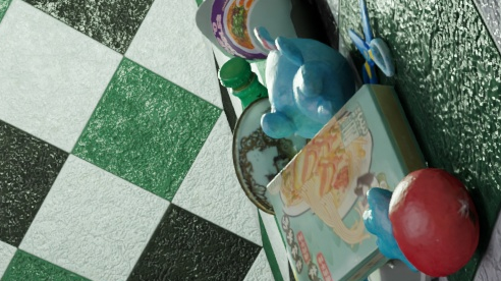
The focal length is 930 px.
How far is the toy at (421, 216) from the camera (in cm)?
78.6
